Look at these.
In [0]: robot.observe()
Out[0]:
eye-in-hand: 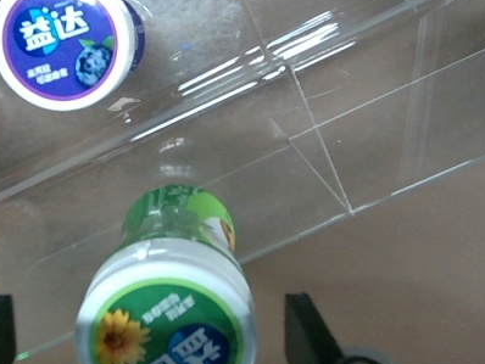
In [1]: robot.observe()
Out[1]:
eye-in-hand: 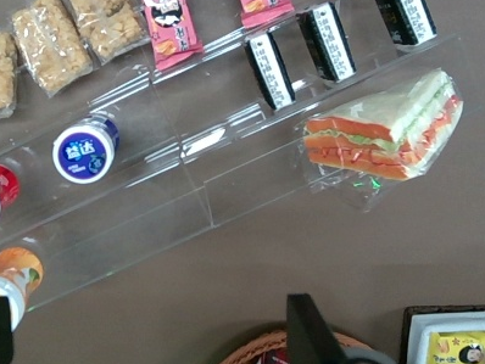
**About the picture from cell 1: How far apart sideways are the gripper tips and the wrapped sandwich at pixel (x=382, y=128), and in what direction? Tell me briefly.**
Around 6.2 inches right.

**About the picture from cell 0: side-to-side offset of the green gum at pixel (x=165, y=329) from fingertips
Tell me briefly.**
About 0.2 inches right.

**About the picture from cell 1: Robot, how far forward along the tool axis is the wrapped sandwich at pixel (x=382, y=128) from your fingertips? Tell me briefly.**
About 8.1 inches along the axis.

